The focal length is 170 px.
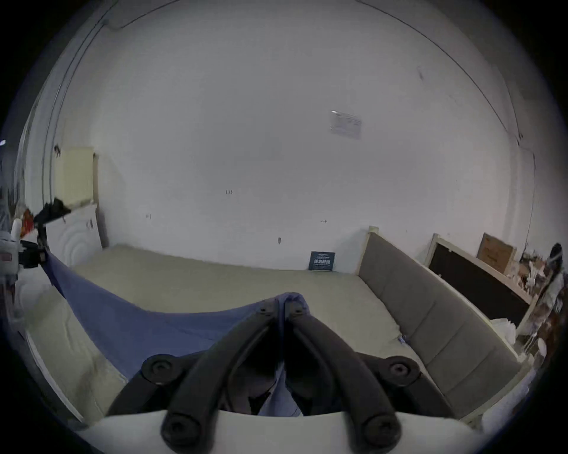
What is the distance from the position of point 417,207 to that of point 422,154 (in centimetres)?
42.7

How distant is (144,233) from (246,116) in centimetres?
111.9

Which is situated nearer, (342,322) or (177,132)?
(342,322)

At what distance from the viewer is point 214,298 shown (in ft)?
2.41

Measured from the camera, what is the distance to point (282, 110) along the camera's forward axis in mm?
846

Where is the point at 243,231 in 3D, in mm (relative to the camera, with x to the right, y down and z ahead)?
(-261, 26, 1049)

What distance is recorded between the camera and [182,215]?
0.99m

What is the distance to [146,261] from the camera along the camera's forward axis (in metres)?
0.88

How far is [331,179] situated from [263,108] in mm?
609

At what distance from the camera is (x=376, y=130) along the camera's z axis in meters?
0.90

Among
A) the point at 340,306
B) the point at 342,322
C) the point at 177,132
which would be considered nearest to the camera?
the point at 342,322

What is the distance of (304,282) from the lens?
37.87 inches

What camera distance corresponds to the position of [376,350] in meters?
0.48

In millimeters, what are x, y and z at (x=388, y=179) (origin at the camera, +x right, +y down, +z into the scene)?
(732, -336, 1001)

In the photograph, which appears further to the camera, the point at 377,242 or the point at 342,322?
the point at 377,242

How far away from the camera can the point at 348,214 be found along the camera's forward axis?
1059 millimetres

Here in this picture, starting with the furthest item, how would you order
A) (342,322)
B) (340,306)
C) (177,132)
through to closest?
(177,132) → (340,306) → (342,322)

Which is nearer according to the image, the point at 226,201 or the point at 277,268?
the point at 226,201

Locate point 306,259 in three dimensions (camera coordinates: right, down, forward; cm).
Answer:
(15.7, 21.7, 113.4)

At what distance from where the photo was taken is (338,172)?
3.202 feet

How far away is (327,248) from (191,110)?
129.7 centimetres

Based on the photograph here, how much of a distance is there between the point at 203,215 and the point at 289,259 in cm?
63.9

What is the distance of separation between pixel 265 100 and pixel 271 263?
1.05 metres
